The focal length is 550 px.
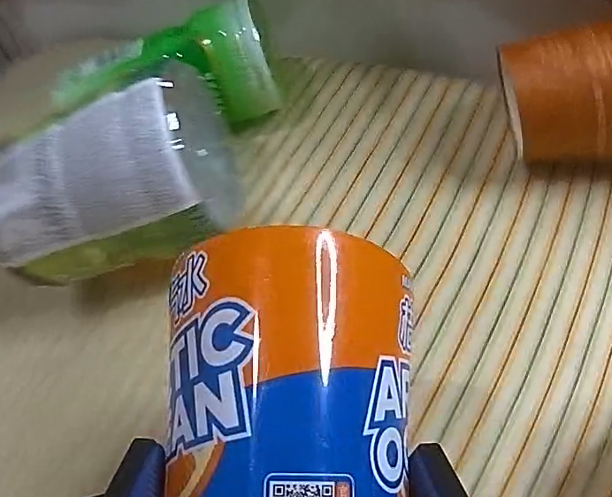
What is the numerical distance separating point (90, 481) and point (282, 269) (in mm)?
154

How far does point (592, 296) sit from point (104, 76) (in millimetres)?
247

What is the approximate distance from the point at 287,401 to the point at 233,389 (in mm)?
11

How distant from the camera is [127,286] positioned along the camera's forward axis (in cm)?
25.1

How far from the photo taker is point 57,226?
0.664 ft

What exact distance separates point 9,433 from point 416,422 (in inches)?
7.40

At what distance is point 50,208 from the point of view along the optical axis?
7.86 inches

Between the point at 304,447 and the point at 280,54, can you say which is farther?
the point at 280,54

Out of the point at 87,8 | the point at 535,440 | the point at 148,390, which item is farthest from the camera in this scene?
the point at 87,8

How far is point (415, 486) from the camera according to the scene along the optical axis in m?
0.102

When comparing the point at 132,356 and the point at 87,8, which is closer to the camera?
the point at 132,356

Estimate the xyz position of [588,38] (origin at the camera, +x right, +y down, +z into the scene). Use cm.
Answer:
(11.3, -8.7, 18.6)

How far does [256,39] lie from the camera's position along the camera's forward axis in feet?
0.815

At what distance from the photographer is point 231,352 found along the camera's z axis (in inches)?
4.02

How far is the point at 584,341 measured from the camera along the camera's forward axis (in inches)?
7.16

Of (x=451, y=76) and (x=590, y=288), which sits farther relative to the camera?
(x=451, y=76)

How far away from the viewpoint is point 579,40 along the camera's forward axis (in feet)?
0.616

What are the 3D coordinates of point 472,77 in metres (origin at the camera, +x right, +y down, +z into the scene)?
(0.091, -0.094, 0.278)

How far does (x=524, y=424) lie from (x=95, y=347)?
186 mm

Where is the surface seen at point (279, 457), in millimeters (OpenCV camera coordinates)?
(-4, 37, 91)

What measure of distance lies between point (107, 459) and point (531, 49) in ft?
0.795

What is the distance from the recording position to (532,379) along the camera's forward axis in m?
0.180

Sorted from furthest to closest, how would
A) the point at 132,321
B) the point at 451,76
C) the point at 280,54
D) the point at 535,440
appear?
the point at 280,54
the point at 451,76
the point at 132,321
the point at 535,440
